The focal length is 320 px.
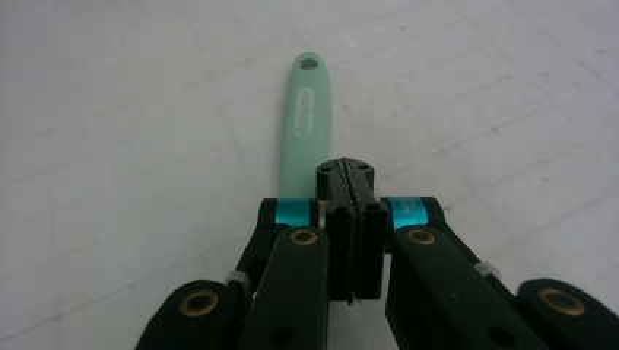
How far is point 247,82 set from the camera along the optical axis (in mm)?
143

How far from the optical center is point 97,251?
0.110 metres

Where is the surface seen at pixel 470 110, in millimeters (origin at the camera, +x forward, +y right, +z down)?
(130, 67, -27)

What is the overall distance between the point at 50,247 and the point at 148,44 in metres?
0.104

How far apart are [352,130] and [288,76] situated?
0.135ft

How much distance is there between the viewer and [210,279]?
10.4cm

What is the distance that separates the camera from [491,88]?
135 mm

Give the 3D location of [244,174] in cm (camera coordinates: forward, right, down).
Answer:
(12.1, -2.5, 0.0)

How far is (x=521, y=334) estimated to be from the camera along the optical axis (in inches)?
1.75

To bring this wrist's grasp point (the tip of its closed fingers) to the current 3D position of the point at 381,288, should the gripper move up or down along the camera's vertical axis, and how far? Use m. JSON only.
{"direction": "down", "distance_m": 0.022}

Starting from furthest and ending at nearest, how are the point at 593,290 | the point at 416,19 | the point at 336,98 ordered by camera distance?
the point at 416,19
the point at 336,98
the point at 593,290

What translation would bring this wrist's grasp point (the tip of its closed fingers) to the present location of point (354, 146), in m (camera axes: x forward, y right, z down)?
(0.012, 0.009, -0.018)

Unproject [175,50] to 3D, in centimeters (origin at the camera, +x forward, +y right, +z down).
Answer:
(15.6, -6.6, -6.1)

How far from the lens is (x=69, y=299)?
103mm

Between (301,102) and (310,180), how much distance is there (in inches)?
1.65

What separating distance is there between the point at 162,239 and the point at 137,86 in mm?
78

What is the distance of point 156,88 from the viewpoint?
0.145 metres

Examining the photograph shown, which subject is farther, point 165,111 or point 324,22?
point 324,22

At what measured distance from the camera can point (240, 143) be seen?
12.8 centimetres

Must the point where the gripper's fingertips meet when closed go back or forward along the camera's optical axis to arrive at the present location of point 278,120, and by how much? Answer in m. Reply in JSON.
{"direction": "forward", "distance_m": 0.020}

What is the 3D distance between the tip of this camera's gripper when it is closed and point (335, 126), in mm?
31

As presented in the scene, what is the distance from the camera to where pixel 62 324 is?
10.0cm

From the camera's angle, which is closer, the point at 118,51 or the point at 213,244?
the point at 213,244

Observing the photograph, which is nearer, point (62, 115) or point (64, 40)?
point (62, 115)

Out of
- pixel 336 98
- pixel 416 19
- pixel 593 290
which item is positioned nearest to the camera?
pixel 593 290

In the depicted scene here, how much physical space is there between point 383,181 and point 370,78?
0.052m

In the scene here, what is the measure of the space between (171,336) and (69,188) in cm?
10.6
